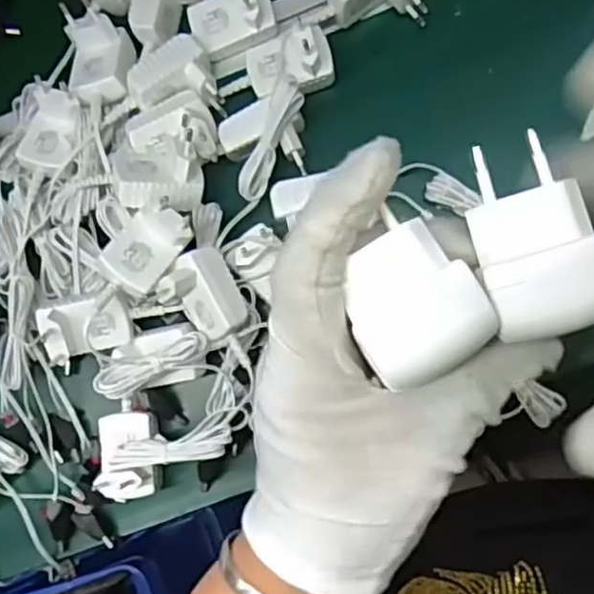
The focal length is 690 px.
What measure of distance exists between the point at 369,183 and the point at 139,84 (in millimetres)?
347

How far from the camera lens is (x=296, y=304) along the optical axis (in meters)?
0.206

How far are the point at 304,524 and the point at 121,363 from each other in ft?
0.887

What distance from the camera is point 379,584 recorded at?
233 mm

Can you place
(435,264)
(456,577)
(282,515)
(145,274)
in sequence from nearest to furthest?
(435,264)
(282,515)
(456,577)
(145,274)

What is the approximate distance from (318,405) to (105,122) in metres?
0.353

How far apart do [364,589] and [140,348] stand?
0.299 metres

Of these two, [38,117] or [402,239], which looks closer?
[402,239]

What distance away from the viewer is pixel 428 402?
218 mm

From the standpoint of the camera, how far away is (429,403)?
0.714 feet

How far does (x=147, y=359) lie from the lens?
0.462 metres

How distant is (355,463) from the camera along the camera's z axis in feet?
0.709

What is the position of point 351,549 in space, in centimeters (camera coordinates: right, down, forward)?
(1.7, 8.1, 22.1)

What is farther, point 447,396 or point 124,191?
point 124,191

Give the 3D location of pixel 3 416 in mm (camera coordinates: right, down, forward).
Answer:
(-221, 90, 524)

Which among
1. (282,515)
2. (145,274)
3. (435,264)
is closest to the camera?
(435,264)

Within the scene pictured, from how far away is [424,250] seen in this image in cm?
20.9

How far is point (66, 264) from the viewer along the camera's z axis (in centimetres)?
49.7

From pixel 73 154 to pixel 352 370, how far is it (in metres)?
0.347

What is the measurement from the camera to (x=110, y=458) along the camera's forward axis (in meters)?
0.492

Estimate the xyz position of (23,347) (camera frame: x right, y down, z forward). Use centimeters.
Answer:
(-19.5, 3.6, 49.8)

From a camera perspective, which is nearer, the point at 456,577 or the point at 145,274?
the point at 456,577

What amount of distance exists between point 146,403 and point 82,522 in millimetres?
101
